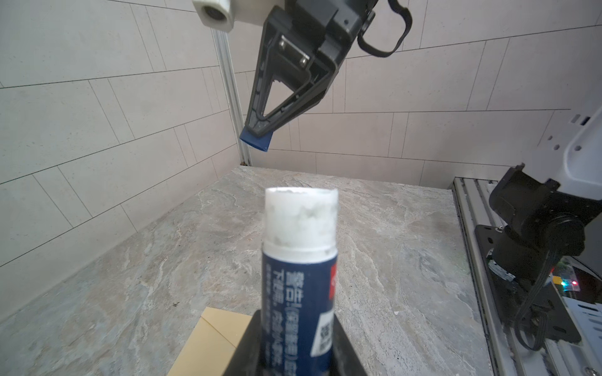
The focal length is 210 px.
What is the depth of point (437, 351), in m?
0.262
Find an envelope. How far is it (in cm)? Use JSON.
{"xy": [208, 350], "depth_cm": 29.2}
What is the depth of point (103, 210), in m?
0.507
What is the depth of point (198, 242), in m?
0.485
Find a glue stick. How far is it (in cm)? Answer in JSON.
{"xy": [299, 237], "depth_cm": 5.9}
